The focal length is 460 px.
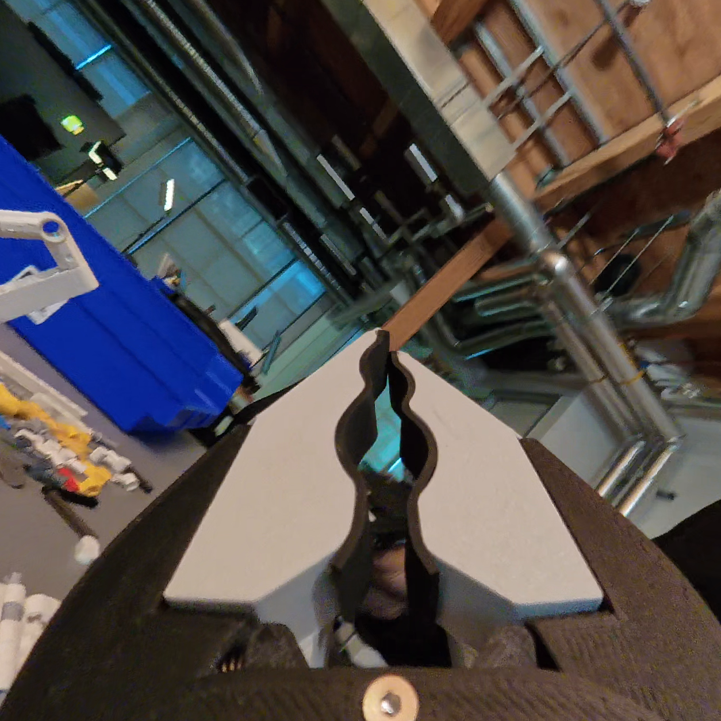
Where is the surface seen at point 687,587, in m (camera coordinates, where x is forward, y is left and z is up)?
(0.060, -0.048, -0.033)

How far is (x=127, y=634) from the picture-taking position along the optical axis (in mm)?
61

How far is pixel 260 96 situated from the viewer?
15.327ft

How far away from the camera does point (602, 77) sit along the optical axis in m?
2.696

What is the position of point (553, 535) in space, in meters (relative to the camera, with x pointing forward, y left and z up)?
(0.070, -0.032, -0.028)

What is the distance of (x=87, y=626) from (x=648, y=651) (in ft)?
0.239

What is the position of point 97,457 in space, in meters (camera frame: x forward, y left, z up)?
(0.299, 0.159, -0.063)

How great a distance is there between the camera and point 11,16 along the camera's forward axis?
5.282 metres

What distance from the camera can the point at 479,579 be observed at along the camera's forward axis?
0.064m

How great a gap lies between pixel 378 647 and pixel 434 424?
0.924 feet

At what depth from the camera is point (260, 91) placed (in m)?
4.612

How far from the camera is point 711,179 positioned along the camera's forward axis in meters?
2.555

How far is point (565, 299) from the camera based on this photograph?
2.683 meters

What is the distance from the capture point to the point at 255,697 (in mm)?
49
